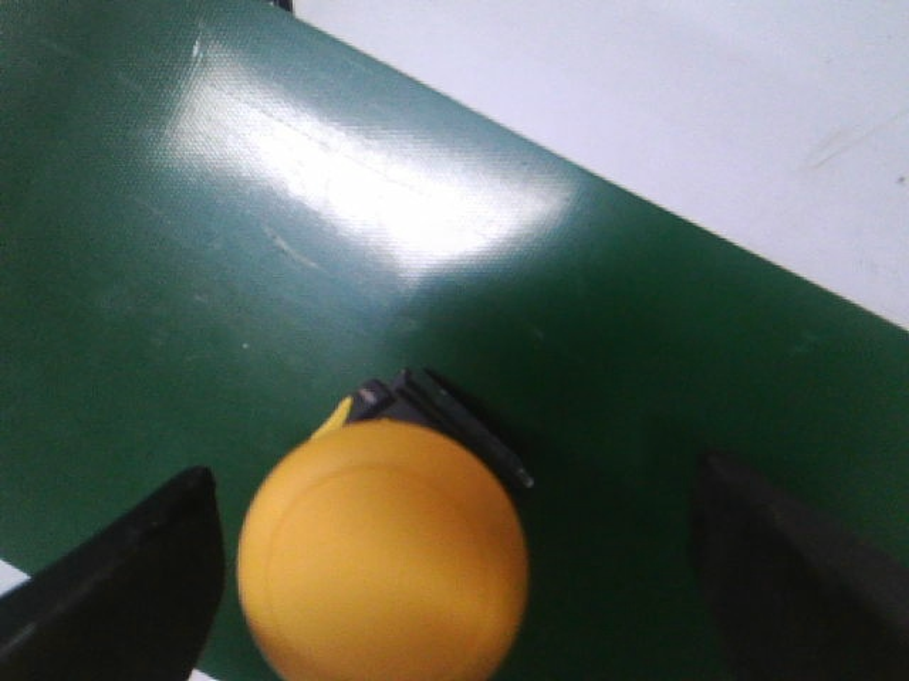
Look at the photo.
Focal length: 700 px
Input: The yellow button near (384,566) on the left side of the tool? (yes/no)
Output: Yes
